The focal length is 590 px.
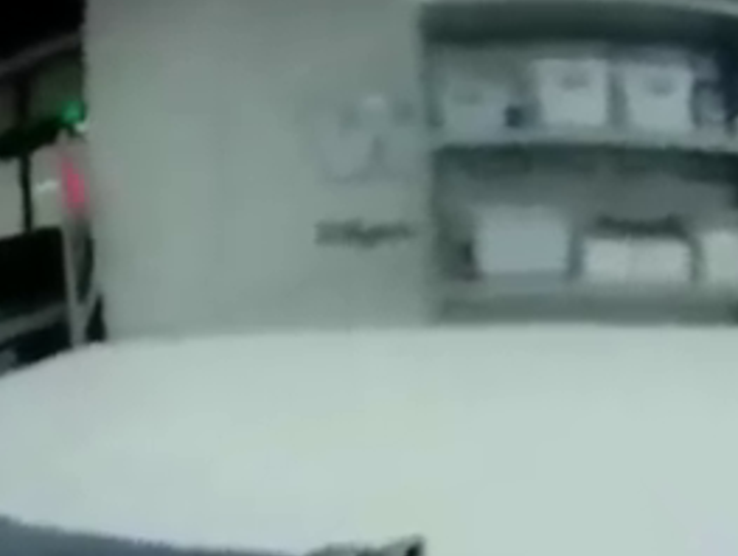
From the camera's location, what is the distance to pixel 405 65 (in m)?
2.727

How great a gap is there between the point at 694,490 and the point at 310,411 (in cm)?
39.7

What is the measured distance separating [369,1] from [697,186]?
177.8 cm

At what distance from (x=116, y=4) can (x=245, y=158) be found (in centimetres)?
120.3

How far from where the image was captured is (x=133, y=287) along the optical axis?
287.8 cm

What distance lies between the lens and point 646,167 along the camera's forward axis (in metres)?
2.573

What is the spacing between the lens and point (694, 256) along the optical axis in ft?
7.421

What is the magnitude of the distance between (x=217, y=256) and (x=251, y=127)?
2.170 feet

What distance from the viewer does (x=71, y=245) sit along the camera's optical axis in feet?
8.835

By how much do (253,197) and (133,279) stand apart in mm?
741

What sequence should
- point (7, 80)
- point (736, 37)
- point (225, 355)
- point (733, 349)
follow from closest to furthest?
1. point (733, 349)
2. point (225, 355)
3. point (736, 37)
4. point (7, 80)

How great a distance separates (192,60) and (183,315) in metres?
1.314

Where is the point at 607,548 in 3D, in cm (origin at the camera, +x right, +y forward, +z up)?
(14.3, 30.3, -15.2)

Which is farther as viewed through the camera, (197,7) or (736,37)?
(197,7)

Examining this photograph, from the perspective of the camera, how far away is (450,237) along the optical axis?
8.521 feet

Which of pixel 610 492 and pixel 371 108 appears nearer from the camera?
pixel 610 492

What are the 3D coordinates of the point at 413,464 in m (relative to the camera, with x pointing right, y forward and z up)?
(0.037, 0.458, -0.148)

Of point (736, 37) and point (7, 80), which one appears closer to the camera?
point (736, 37)

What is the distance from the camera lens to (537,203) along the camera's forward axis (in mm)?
2676

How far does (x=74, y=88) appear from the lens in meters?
3.524

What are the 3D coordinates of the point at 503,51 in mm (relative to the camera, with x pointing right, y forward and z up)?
(615, 2573, 1063)

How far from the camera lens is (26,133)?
359.5 cm

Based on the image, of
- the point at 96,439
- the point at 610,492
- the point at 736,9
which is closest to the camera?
the point at 610,492
